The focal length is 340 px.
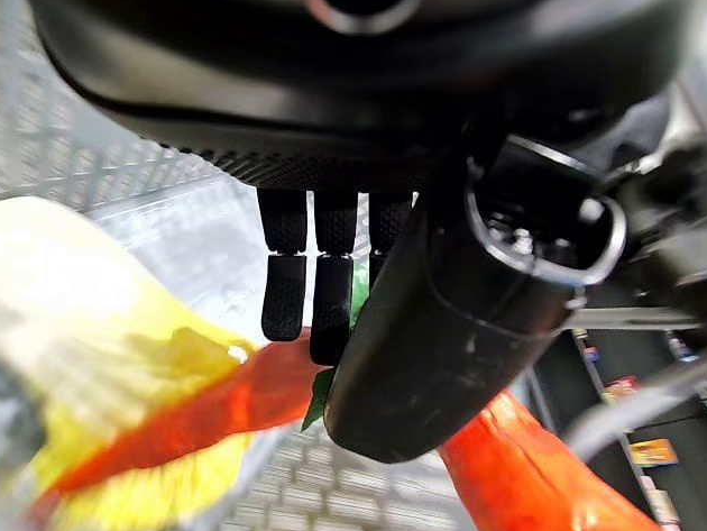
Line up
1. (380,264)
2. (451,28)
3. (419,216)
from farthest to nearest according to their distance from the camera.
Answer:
(380,264)
(419,216)
(451,28)

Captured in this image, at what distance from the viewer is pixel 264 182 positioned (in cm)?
9.2

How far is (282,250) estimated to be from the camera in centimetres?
14.5

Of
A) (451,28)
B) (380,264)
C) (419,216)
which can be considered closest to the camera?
(451,28)

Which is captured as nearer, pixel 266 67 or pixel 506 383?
pixel 266 67

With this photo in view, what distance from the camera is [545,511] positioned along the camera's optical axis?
0.345 ft

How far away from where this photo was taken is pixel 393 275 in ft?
0.23

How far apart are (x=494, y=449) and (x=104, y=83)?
0.15 metres

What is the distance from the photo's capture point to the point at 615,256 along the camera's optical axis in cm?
5.2

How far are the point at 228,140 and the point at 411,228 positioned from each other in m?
0.04

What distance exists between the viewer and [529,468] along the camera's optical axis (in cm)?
11.6

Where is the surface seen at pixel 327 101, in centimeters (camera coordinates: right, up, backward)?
(-0.4, 2.4, -5.0)

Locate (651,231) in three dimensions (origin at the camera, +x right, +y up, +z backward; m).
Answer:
(0.133, 0.015, -0.145)

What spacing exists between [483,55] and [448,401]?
0.207 feet

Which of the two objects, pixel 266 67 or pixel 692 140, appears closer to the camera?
pixel 266 67

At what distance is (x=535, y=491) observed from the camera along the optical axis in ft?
0.36

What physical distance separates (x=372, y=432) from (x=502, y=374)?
41 millimetres

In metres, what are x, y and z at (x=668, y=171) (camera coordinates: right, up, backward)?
(0.141, 0.042, -0.146)

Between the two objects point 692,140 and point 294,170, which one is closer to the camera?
point 294,170

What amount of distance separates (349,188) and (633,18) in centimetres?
6.5

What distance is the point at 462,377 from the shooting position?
6.7 centimetres

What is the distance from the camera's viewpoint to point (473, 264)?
0.05 meters

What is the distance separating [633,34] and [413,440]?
0.284 feet
